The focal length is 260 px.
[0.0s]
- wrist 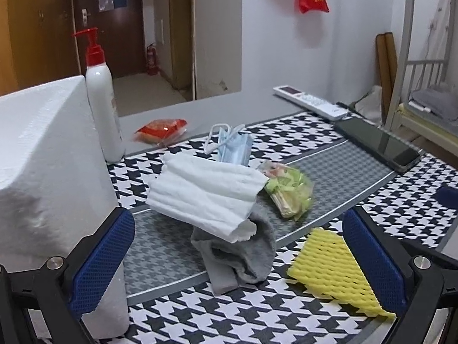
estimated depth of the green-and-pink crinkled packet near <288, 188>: 0.27 metres.
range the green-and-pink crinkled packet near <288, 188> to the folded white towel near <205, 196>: 0.10 metres.
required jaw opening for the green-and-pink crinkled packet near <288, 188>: 0.05 metres.
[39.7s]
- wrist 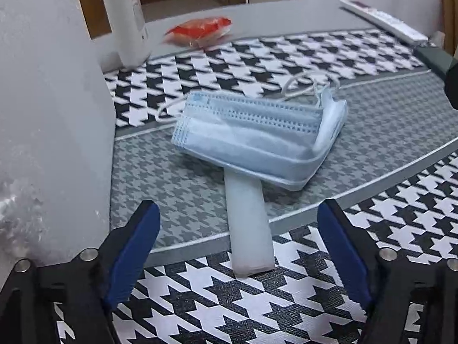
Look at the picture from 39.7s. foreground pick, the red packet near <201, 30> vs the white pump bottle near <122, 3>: The white pump bottle.
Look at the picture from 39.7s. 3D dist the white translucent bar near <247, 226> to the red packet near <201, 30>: 0.25 metres.
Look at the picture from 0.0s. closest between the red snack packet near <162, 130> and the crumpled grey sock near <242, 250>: The crumpled grey sock.
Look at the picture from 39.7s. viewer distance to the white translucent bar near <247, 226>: 0.13 metres.
